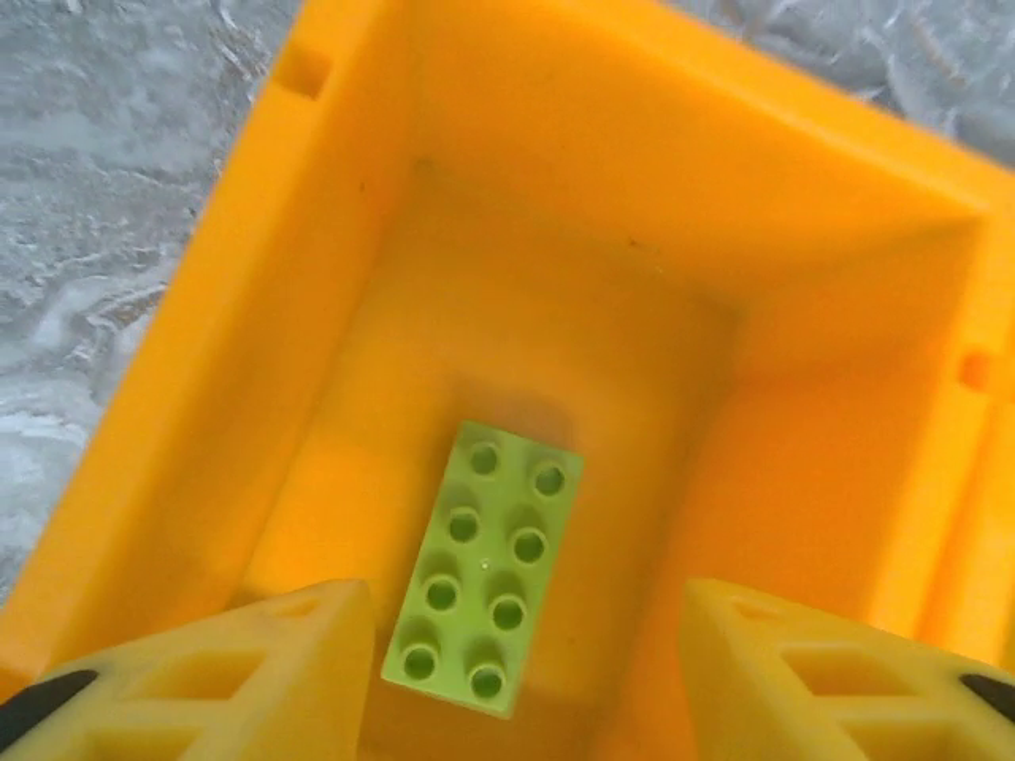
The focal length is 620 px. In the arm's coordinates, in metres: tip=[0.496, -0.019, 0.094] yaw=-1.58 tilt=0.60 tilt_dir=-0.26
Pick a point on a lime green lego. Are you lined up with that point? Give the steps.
Lime green lego: at (467, 622)
Where the gripper would land, going straight down: (485, 559)
Gap right in the picture ≈ -0.005 m
Gap up in the picture ≈ -0.015 m
Picture right, in the arm's axes = (cos(yaw), sin(yaw)) = (cos(-1.58), sin(-1.58)) = (-0.009, -1.000)
Picture up, in the arm's axes = (-sin(yaw), cos(yaw)) = (1.000, -0.009)
Move = gap right × picture right + gap up × picture up = -0.005 × (-0.009, -1.000) + (-0.015) × (1.000, -0.009) = (-0.015, 0.005) m
Goal = tip + move = (0.496, -0.019) + (-0.015, 0.005) = (0.481, -0.014) m
Length of the move = √((-0.015)² + 0.005²) = 0.016 m
Lined up (within 0.02 m)? 0.016 < 0.02, so yes
